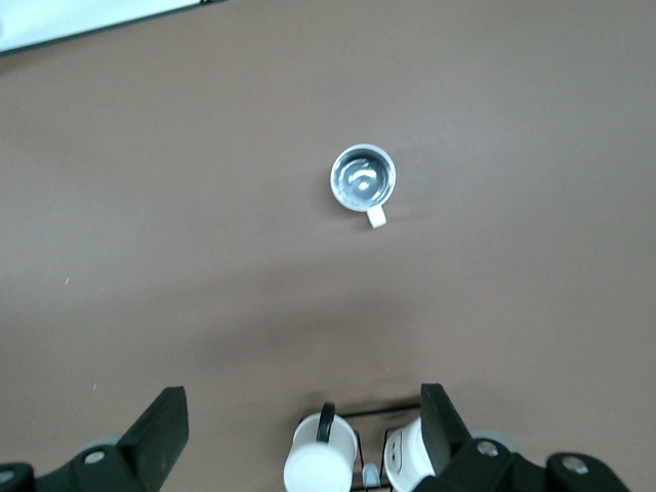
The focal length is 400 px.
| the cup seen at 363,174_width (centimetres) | 8.4 |
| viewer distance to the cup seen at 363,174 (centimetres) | 55.8 |
